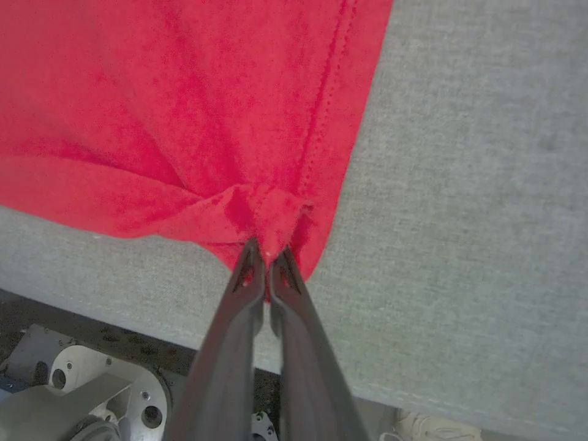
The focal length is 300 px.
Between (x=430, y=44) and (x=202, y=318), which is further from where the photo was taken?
(x=202, y=318)

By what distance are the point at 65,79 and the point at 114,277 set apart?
0.313 ft

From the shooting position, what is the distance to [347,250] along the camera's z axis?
0.127 meters

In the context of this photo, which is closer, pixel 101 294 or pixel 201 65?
pixel 201 65

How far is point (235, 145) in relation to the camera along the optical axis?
12.1 centimetres

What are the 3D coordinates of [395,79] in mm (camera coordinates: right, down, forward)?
(38, -53, 119)

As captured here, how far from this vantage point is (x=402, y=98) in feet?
0.394

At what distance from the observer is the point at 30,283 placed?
0.487 feet

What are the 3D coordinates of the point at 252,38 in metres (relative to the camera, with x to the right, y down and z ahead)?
(-0.016, -0.069, 0.114)

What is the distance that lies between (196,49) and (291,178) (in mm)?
63

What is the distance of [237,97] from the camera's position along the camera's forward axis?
11.8 cm

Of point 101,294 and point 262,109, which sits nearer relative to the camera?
point 262,109

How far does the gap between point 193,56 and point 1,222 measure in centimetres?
14.0

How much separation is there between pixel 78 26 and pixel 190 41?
0.180 ft

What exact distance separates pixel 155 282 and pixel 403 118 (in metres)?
0.130

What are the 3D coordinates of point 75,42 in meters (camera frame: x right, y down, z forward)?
(-0.095, -0.079, 0.119)

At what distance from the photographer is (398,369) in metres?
0.120

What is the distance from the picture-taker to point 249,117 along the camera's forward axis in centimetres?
11.9

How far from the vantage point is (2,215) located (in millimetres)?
143

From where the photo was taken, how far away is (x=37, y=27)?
0.120 metres

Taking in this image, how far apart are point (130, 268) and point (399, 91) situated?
142 mm
